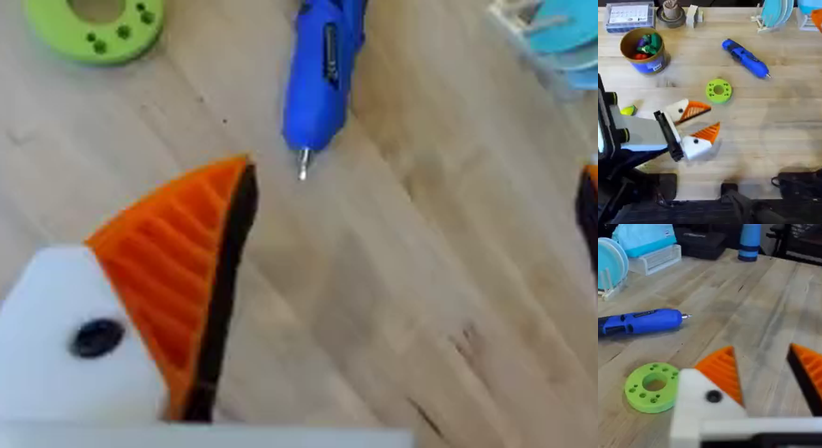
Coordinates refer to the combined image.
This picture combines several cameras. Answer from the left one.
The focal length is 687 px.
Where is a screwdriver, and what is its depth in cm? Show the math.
Pixel: (330, 21)
Opposite edges: (296, 31), (363, 40)
Span in the image = sqrt((363 - 296)^2 + (40 - 31)^2) = 68 px
Physical span: about 5.1 cm
Depth = focal length * physical span / span in the image = 687 * 5.1 / 68 = 51.5 cm
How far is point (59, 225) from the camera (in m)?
0.471
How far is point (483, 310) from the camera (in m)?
0.612
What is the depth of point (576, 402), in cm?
65.2
